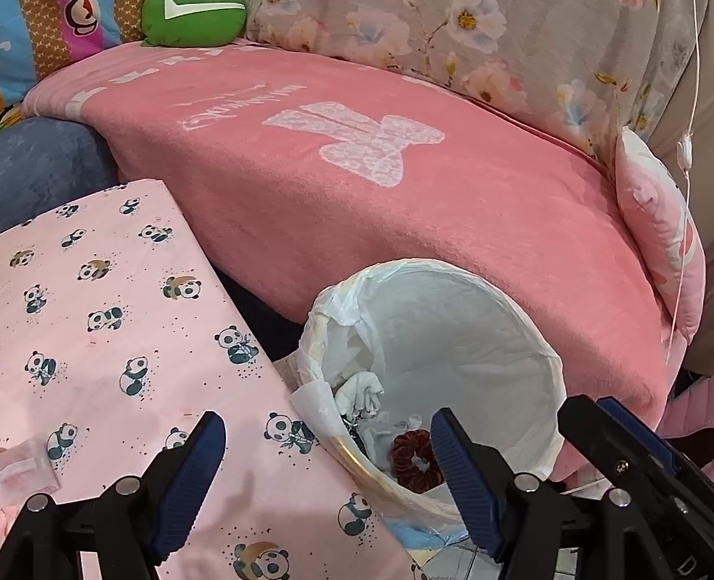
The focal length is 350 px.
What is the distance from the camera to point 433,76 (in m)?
0.81

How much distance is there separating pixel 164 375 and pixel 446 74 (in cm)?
94.0

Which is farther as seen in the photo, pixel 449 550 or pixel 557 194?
pixel 449 550

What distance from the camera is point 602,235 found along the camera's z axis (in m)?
0.47

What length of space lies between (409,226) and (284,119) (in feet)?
0.83

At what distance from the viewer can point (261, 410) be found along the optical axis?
22.1cm

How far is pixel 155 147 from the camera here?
0.43 m

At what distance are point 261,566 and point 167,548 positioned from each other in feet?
0.47

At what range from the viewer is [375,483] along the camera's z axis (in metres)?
0.20

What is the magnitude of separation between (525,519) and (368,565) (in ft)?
0.53

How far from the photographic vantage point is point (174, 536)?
0.06m

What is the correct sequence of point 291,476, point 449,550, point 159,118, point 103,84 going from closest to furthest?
point 291,476, point 159,118, point 103,84, point 449,550

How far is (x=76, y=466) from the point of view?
0.15m

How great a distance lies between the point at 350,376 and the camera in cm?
42.9

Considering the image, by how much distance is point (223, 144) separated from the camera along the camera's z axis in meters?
0.39

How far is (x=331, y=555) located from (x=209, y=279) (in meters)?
0.24

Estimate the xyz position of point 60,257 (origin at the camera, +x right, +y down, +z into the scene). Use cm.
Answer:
(-29.9, -4.2, 25.9)

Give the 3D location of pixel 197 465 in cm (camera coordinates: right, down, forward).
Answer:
(-4.5, 5.0, 8.3)

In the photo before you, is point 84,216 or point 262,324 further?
point 262,324

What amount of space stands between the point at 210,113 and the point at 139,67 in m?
0.45

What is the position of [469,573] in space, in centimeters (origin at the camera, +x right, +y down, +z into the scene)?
(34.9, 79.6, 71.7)

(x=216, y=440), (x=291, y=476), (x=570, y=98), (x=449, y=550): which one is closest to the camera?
(x=216, y=440)

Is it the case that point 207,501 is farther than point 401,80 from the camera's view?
No
